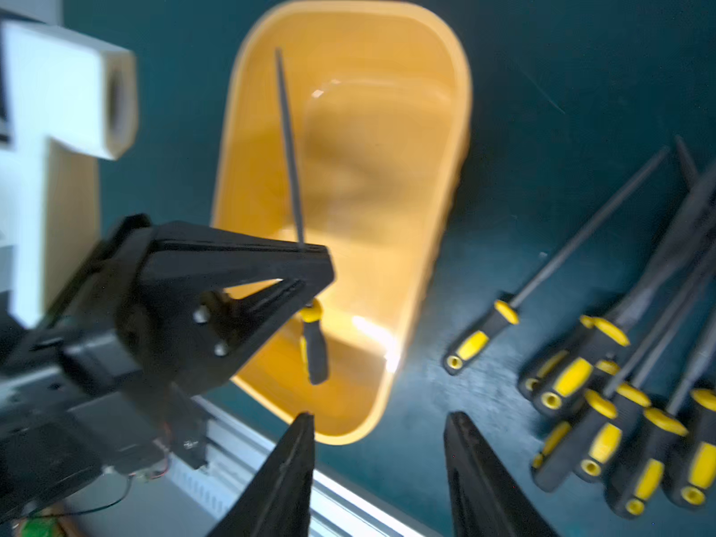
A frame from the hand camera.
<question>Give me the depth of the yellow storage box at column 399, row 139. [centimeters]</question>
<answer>22.7 centimeters.</answer>
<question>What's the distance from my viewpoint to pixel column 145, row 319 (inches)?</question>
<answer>4.4 inches.</answer>
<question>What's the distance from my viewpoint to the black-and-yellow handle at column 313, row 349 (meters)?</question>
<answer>0.175 meters.</answer>
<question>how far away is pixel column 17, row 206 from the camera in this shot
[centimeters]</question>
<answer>9.4 centimeters.</answer>
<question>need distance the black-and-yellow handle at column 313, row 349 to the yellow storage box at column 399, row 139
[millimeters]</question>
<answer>155 millimeters.</answer>
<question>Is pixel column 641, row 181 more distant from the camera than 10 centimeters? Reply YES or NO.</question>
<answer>YES.</answer>
